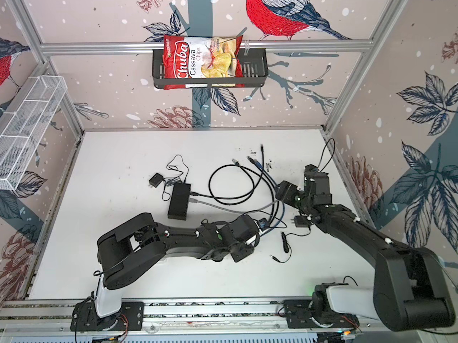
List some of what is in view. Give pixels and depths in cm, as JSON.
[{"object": "thin black power cord", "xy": [182, 174], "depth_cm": 106.8}, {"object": "black power adapter", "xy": [156, 180], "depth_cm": 104.0}, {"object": "red cassava chips bag", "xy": [184, 57], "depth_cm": 90.6}, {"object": "short black cable with plug", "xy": [286, 247], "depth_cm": 86.4}]
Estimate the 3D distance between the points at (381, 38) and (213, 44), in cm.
60.6
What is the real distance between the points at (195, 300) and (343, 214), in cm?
48.7
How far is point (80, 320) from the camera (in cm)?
73.1
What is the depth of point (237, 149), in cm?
116.9
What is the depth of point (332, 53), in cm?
101.1
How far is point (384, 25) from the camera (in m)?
0.891
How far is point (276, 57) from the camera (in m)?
1.026
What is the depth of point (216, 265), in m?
0.848
